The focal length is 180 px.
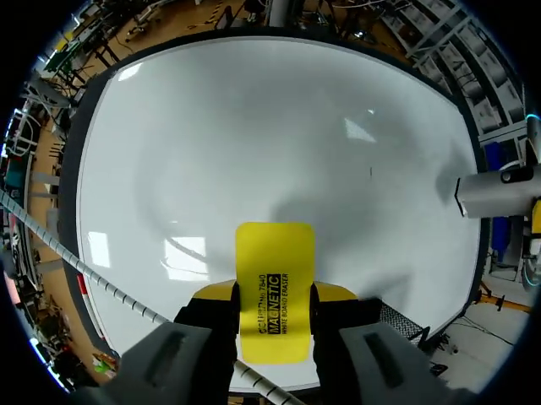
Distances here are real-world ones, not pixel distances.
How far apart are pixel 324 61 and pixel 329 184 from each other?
0.199 m

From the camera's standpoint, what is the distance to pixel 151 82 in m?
0.174

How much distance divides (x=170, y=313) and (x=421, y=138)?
452mm

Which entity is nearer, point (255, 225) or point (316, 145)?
point (255, 225)

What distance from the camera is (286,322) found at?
8.9 cm

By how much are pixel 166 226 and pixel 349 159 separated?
0.732 ft

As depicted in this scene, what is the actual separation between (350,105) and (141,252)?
0.326 meters

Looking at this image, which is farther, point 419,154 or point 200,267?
point 419,154

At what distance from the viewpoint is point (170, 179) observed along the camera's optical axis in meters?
0.174

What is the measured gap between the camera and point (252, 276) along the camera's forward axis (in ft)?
0.314

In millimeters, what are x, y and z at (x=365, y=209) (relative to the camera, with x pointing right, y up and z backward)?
(106, -4, -190)

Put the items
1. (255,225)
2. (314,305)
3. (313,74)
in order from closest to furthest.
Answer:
(314,305) < (255,225) < (313,74)

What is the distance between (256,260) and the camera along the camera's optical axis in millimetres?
98

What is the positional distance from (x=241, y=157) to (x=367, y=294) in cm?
22.5

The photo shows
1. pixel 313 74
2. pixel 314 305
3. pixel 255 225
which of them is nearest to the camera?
pixel 314 305

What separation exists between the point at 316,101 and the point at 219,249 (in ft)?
0.684

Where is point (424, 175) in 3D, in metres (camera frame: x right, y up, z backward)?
(0.235, 0.048, -0.203)

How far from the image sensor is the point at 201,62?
182 mm

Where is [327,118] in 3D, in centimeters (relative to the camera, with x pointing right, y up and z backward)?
(6.4, 10.7, -19.2)

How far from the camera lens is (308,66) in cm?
19.4

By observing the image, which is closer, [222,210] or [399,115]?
[222,210]

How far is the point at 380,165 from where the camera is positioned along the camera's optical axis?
0.195 metres

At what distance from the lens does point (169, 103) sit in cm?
17.6
